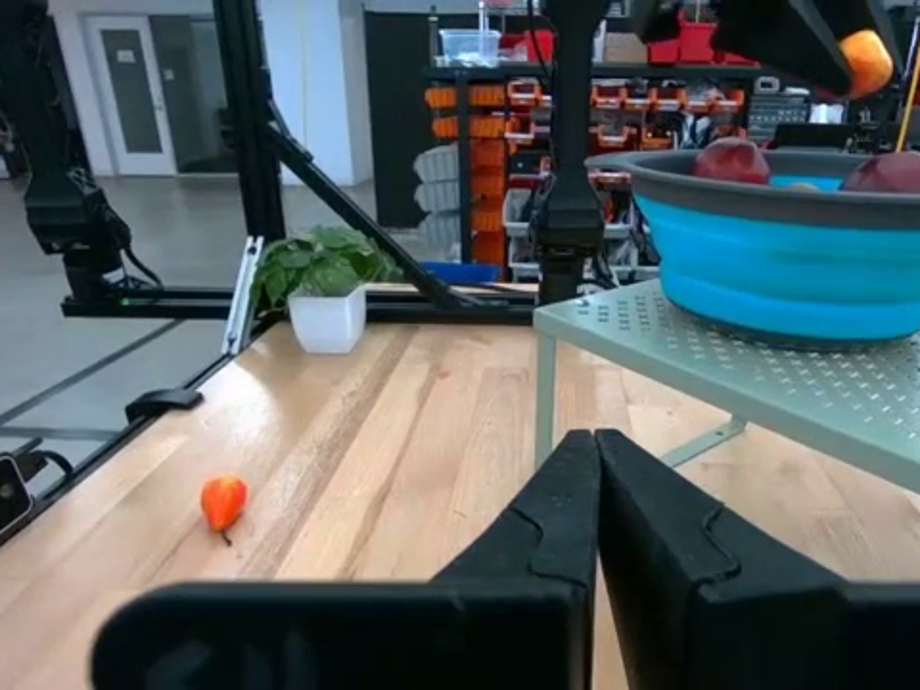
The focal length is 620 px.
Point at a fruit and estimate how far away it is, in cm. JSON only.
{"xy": [729, 160], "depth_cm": 37.5}
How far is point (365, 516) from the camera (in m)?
0.426
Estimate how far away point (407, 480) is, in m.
0.466
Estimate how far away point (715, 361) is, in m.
0.290
